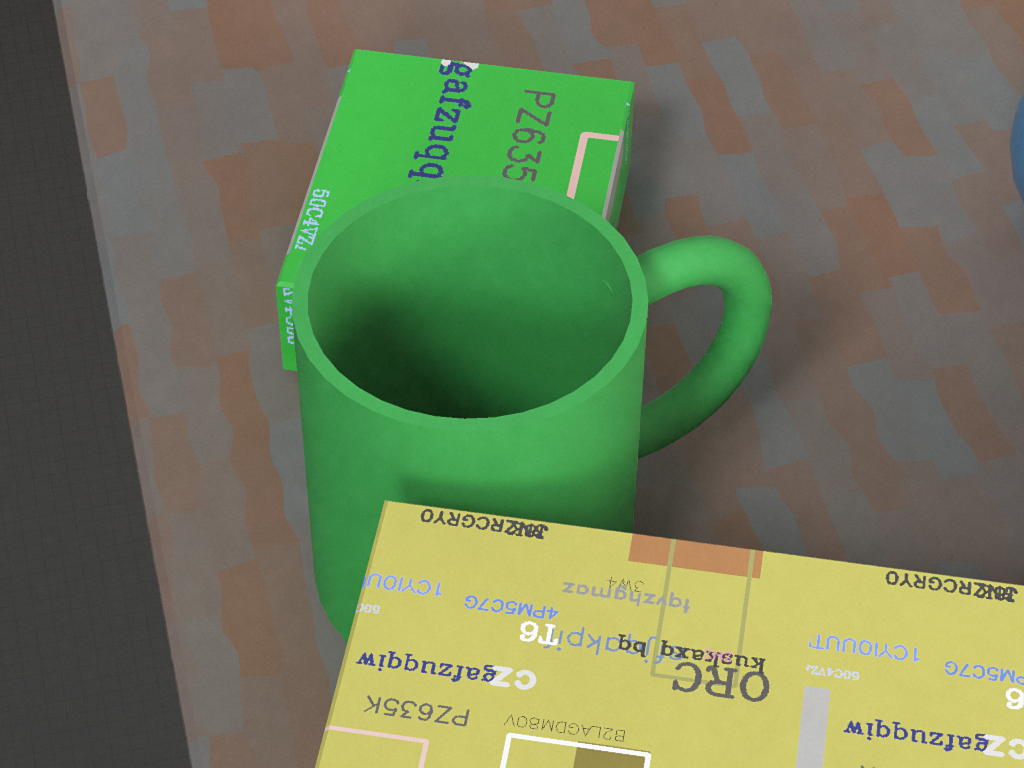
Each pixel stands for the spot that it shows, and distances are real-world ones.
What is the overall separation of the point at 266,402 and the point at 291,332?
17 millimetres

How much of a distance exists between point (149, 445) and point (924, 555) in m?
0.172

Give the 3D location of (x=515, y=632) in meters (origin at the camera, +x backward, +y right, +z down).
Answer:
(-0.434, 0.001, 0.043)

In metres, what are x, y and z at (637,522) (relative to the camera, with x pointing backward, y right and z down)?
(-0.544, 0.027, 0.030)

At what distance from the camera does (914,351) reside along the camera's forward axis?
57.8cm

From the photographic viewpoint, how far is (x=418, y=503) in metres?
0.471

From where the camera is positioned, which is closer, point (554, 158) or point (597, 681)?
point (597, 681)

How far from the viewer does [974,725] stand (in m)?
0.422

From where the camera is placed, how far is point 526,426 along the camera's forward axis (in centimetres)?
45.6

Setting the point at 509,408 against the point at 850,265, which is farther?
the point at 850,265

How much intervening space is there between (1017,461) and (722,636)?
14.6cm

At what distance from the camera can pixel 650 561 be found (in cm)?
44.5

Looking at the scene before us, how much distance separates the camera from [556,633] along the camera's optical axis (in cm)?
43.4

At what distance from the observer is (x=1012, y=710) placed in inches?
16.68

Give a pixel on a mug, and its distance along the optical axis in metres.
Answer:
(490, 344), 0.531 metres

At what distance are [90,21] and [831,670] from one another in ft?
1.034

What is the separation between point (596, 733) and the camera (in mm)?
420

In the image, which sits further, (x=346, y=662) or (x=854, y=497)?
(x=854, y=497)
